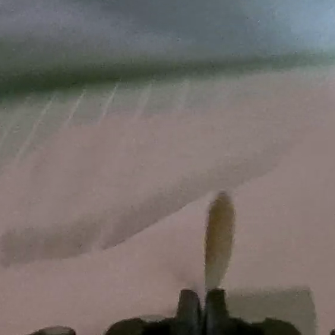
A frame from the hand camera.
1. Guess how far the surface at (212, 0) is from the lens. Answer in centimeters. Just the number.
38.6
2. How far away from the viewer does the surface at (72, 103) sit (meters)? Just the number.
0.474
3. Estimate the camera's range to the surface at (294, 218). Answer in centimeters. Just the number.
27.5
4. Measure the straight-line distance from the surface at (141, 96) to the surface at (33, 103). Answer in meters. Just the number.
0.145
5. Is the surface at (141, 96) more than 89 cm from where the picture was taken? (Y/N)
N.
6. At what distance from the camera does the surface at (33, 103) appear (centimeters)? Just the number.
50.3
